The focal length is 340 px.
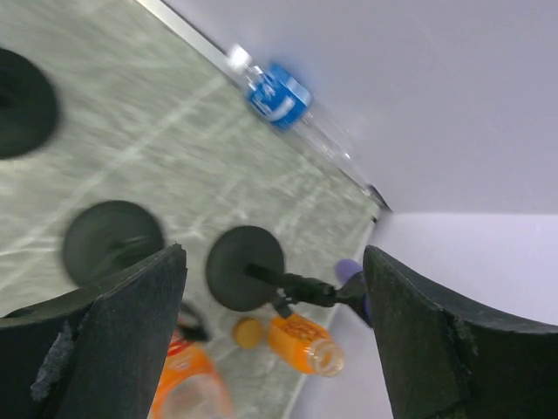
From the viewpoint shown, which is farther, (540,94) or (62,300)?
(540,94)

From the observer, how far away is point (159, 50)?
16.40 inches

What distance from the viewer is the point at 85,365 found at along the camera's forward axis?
0.075m

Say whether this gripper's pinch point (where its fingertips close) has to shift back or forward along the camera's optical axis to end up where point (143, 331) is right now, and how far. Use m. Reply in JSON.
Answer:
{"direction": "back", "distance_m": 0.046}

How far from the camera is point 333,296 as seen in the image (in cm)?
31.0

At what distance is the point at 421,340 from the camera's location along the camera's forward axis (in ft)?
0.265

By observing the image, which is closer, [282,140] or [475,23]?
[475,23]

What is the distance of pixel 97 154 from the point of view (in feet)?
1.258

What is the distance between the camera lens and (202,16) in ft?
1.382

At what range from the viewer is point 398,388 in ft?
0.323

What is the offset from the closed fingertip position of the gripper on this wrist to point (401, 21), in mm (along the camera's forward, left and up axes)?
(150, -107, 183)

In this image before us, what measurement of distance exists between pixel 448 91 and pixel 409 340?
0.322 meters

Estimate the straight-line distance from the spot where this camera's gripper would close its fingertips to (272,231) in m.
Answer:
0.343

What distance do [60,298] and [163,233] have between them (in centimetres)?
33.5

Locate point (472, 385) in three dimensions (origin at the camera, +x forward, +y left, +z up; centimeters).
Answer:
(6.1, -3.3, -3.2)

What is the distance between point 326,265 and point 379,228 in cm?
13.8

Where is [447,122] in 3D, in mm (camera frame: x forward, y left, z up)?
(376, -179, 94)

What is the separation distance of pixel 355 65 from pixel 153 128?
248 millimetres

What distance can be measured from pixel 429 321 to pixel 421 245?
48.4 cm

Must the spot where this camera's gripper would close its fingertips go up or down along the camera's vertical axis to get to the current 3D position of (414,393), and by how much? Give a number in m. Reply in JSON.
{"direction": "down", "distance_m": 0.028}

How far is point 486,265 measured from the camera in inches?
16.78

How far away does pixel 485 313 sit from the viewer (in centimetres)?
7.3

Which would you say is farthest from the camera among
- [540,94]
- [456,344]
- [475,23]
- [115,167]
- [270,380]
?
[270,380]

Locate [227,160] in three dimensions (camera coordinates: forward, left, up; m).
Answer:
(0.459, 0.078, 0.064)

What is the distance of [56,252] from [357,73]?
385 millimetres

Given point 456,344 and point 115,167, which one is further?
point 115,167

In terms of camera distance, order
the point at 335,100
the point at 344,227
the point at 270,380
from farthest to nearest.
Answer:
the point at 344,227
the point at 270,380
the point at 335,100
